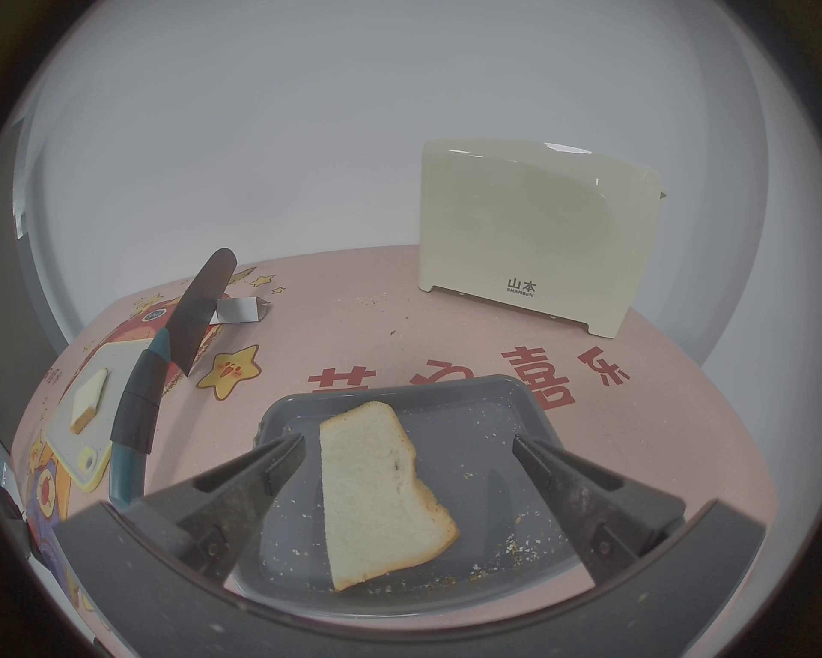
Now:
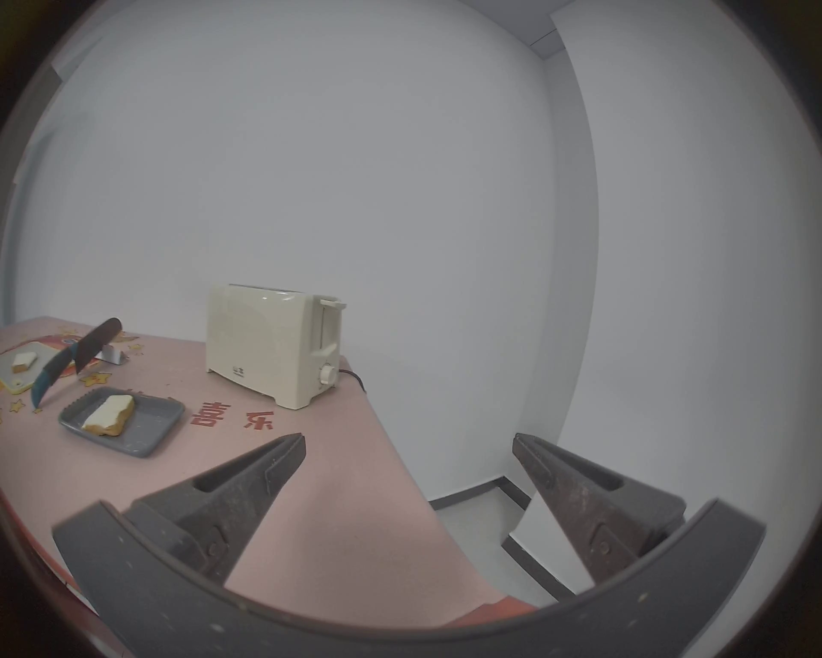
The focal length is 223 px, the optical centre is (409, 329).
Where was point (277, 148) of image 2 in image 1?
out of view
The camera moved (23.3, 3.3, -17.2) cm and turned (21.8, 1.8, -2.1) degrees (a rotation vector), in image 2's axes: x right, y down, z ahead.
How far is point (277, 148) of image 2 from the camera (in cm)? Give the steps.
Match in image 1: out of view, so can't triangulate
Depth ~ 45.3 cm
